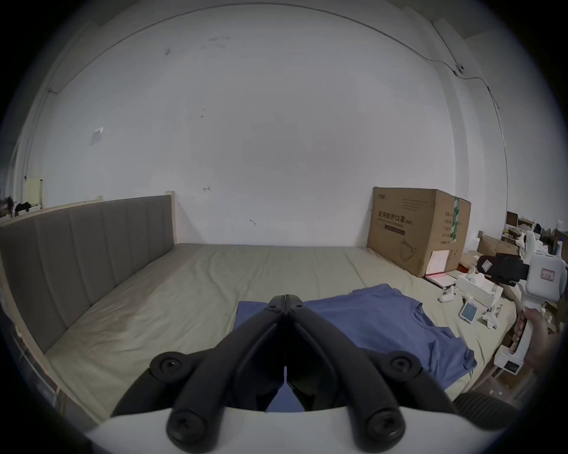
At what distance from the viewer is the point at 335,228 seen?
1.243 meters

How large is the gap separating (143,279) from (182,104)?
1229mm

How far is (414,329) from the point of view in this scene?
358mm

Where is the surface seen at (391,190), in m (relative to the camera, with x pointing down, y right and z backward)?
(-0.266, 0.756, -1.016)

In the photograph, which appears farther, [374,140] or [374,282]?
[374,140]

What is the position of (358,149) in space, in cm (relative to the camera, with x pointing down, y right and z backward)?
(-61.0, 57.9, -113.5)

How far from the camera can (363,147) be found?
3.730 feet

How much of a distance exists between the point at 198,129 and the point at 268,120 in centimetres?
50.3

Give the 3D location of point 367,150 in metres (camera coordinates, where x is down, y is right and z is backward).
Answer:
(-0.621, 0.664, -1.143)

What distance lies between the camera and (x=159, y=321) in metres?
0.362

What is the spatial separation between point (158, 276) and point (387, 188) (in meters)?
1.481

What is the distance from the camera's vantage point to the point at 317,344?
61mm

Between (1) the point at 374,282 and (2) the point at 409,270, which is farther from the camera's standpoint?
(2) the point at 409,270

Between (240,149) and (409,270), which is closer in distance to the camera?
(409,270)

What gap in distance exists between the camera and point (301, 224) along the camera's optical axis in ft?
3.940

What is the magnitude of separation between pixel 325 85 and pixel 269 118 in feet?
1.856

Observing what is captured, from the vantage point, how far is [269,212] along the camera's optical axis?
45.50 inches

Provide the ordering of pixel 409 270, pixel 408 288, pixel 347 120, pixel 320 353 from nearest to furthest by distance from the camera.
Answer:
pixel 320 353 < pixel 408 288 < pixel 409 270 < pixel 347 120

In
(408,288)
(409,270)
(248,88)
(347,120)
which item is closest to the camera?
(408,288)

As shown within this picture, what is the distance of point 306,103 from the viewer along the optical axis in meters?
1.018

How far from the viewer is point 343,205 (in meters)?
1.215

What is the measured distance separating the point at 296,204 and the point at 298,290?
0.677 m

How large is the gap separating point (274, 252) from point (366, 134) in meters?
1.165
